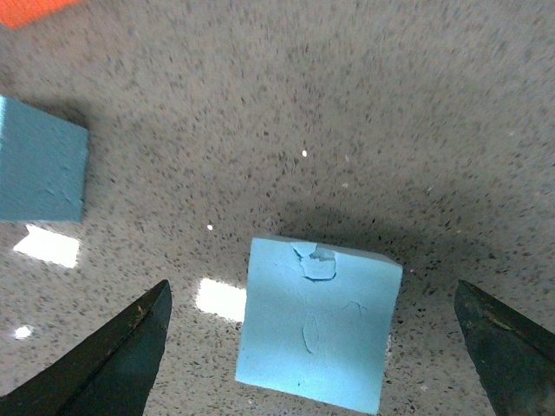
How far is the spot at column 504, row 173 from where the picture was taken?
That's 179 millimeters.
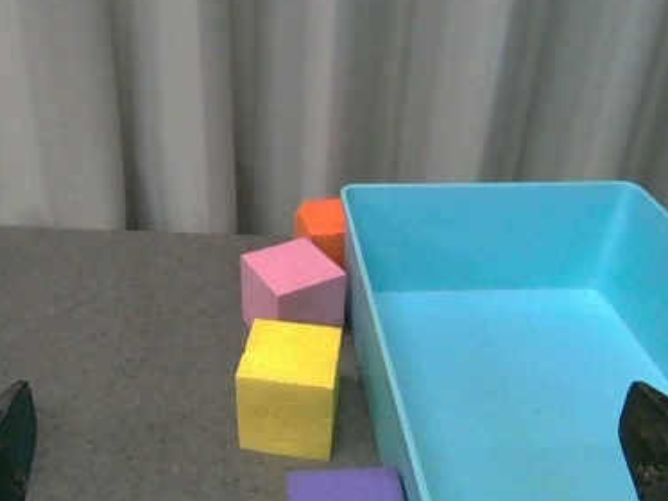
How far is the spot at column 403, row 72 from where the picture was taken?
That's 686 millimeters.
